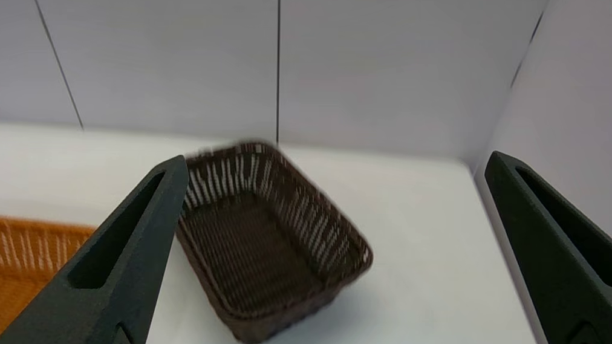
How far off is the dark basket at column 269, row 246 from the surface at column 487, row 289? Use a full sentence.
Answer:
The vector from the surface at column 487, row 289 to the dark basket at column 269, row 246 has a length of 29.3 cm.
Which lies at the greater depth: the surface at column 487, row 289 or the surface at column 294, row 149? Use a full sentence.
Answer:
Seen from the camera, of the surface at column 487, row 289 and the surface at column 294, row 149 the further one is the surface at column 294, row 149.
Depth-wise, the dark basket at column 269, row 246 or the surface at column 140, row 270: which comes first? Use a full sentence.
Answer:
Of the dark basket at column 269, row 246 and the surface at column 140, row 270, the one in front from the camera's view is the surface at column 140, row 270.
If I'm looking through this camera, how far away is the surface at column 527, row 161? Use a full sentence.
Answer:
The surface at column 527, row 161 has a depth from the camera of 55.4 cm.
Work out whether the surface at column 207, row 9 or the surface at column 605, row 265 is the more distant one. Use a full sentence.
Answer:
Between the surface at column 207, row 9 and the surface at column 605, row 265, the one lying at greater depth is the surface at column 207, row 9.
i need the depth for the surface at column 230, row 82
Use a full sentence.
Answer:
The depth of the surface at column 230, row 82 is 66.3 cm.
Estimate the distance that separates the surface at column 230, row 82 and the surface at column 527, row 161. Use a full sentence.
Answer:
The 3D distance between the surface at column 230, row 82 and the surface at column 527, row 161 comes to 47.3 cm.
